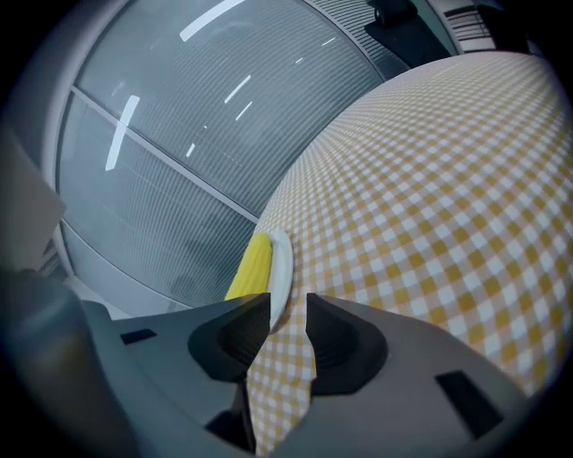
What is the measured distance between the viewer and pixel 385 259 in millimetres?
95

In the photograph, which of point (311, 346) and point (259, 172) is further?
point (259, 172)

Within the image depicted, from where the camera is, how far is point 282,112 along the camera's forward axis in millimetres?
476

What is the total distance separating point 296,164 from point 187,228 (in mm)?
663

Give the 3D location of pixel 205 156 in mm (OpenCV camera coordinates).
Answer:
(-368, -323, 509)

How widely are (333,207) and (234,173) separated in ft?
1.80

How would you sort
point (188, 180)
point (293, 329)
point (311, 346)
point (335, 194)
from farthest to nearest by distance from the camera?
point (188, 180), point (335, 194), point (293, 329), point (311, 346)

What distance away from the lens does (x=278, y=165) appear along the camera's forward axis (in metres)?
0.59

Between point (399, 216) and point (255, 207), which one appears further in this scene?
point (255, 207)

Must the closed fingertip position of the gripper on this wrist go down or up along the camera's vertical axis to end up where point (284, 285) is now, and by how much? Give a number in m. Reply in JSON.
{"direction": "down", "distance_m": 0.022}

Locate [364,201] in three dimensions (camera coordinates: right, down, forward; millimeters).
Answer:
(89, -31, 142)

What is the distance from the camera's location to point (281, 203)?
0.35m

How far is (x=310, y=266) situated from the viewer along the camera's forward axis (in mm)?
158

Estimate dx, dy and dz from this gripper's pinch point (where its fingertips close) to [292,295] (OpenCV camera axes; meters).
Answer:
(0.012, 0.028, 0.046)

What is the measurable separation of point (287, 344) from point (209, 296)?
45.13 inches

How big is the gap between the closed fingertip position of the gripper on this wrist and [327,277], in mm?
53

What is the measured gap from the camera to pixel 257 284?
0.18m

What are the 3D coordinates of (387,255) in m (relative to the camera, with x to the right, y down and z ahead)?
(0.081, 0.022, 0.095)

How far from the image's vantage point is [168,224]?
616 mm

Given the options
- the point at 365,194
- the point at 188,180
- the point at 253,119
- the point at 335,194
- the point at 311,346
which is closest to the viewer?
the point at 311,346

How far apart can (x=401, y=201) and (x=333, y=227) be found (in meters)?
0.08

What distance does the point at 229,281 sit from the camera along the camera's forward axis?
35.59 inches

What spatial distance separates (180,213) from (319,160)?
28.12 inches

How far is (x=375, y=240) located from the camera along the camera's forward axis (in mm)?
111

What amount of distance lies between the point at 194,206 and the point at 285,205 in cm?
55.0

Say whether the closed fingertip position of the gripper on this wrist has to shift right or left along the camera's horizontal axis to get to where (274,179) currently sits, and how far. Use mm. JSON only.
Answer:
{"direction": "left", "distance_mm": 57}
